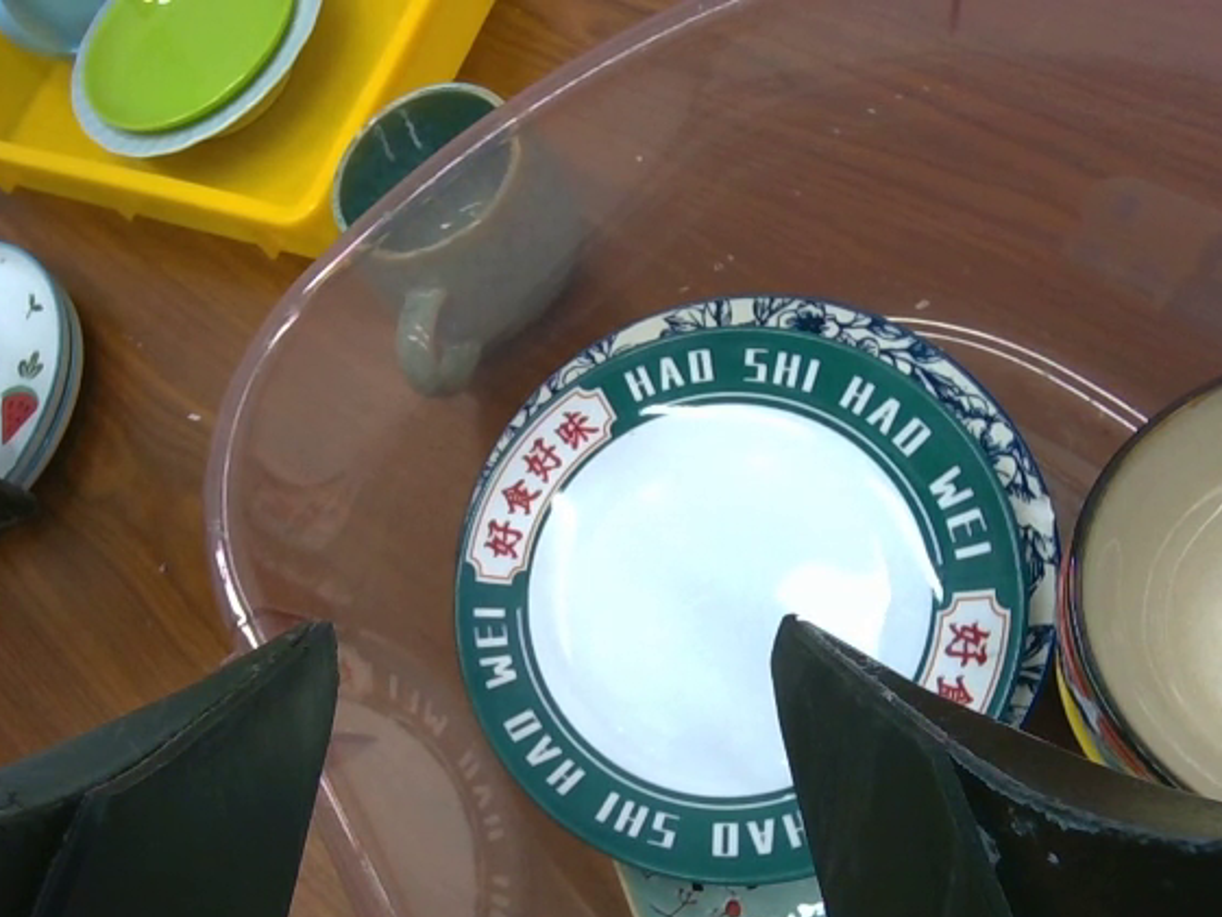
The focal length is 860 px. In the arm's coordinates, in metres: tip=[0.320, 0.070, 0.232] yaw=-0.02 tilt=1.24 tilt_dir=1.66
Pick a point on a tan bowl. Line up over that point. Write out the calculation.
Tan bowl: pixel (1155, 597)
Spot straight below the gripper: (695, 744)
Offset right in the image ≈ 0.131 m
Offset up in the image ≈ 0.027 m
Image right, in the arm's axes = (cos(yaw), sin(yaw)) = (cos(-0.02), sin(-0.02)) = (1.000, -0.020)
Image up, in the arm's axes = (-sin(yaw), cos(yaw)) = (0.020, 1.000)
Move = offset right × image right + offset up × image up = 0.131 × (1.000, -0.020) + 0.027 × (0.020, 1.000) = (0.132, 0.024) m
Target = tip + move = (0.320, 0.070) + (0.132, 0.024) = (0.452, 0.094) m
Length of the move = √(0.132² + 0.024²) = 0.134 m
Lined up already (within 0.02 m)? 0.134 ≥ 0.02, so no
